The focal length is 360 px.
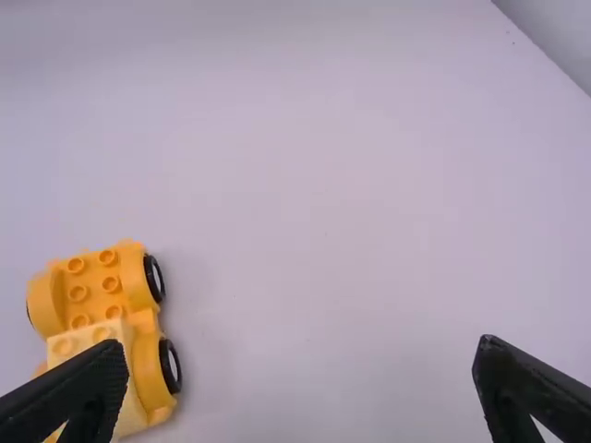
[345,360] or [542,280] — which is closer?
[345,360]

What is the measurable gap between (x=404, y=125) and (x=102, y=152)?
0.23m

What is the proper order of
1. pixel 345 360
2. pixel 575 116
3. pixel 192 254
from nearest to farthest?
pixel 345 360 < pixel 192 254 < pixel 575 116

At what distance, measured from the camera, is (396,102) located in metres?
0.29

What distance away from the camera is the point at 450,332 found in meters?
0.21

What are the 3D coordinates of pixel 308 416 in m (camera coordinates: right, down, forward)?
(0.006, 0.098, 0.185)

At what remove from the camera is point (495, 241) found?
0.784 ft

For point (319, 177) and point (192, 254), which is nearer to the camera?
point (192, 254)

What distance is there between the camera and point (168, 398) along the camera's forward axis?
158 mm

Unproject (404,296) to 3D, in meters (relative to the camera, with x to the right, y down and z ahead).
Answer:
(0.065, 0.043, 0.218)

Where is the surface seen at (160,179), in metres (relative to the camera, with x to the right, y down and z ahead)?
(-0.093, -0.032, 0.247)

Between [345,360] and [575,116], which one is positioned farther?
[575,116]

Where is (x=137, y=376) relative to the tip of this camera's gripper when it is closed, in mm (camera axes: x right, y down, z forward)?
(-69, 29, 59)

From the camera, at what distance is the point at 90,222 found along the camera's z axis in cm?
22.9

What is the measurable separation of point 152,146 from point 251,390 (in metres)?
0.18

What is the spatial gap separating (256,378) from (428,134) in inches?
8.45

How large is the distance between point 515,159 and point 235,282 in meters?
0.23

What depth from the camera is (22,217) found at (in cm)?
22.8

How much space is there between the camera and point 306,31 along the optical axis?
330mm

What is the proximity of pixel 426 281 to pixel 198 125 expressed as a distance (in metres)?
0.20

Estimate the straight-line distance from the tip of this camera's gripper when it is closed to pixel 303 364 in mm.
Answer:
110

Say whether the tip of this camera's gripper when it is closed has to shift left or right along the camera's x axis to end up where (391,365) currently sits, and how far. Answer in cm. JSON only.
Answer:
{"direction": "right", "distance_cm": 5.1}

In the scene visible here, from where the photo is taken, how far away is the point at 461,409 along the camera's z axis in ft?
0.62

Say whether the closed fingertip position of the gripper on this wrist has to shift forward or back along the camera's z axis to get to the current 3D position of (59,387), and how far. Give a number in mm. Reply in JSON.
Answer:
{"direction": "back", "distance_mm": 25}

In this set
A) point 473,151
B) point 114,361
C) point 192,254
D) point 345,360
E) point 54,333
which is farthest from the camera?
point 473,151

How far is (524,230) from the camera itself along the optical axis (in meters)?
0.24

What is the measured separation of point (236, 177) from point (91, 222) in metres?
0.10
